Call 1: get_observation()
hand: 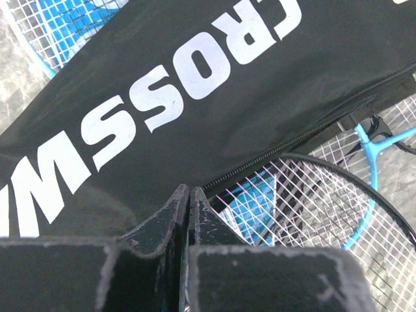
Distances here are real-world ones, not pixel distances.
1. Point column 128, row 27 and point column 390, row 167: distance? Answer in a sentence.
I get 32.6 centimetres.
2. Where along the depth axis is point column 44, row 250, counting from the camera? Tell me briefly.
About 3.3 centimetres.
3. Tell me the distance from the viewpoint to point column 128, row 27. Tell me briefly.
Somewhere near 24.7 centimetres.
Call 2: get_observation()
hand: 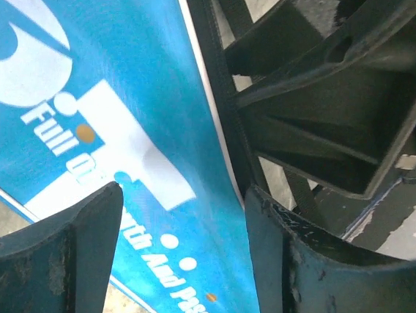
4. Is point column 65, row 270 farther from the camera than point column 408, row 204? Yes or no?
No
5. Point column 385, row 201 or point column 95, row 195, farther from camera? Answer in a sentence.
It would be point column 385, row 201.
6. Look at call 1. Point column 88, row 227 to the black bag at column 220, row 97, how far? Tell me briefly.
Best guess: 16.6 centimetres.
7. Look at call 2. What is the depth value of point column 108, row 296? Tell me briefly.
Maybe 25.5 centimetres.
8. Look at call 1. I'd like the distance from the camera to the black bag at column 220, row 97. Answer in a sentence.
The camera is 22.8 centimetres from the black bag at column 220, row 97.
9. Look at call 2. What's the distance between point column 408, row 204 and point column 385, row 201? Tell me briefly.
Close to 3.7 centimetres.
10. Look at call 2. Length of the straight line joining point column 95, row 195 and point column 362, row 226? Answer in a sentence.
It's about 30.0 centimetres.
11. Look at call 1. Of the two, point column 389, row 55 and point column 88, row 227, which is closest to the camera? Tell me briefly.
Should be point column 389, row 55.
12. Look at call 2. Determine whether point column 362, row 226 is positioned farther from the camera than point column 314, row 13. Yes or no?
Yes
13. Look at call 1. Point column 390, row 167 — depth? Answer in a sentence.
Its depth is about 33.4 centimetres.
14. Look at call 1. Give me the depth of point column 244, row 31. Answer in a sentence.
It's about 22.4 centimetres away.
